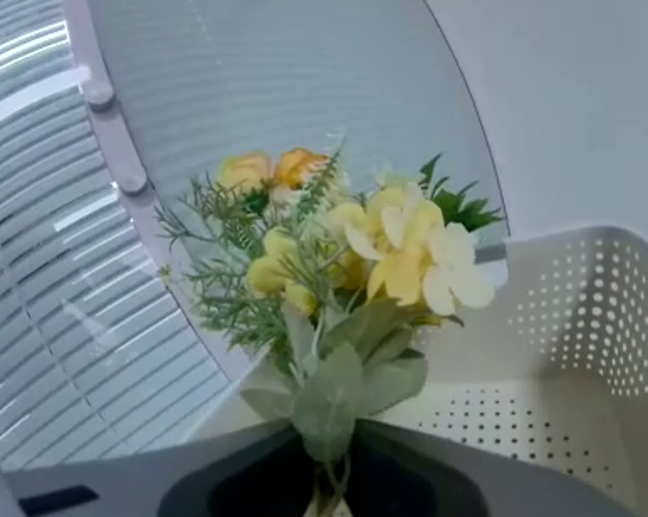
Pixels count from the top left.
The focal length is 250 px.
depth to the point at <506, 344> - 18.2 cm
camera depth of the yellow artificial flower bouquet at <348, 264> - 10.1 cm
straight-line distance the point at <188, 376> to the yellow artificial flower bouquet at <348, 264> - 27.7 cm
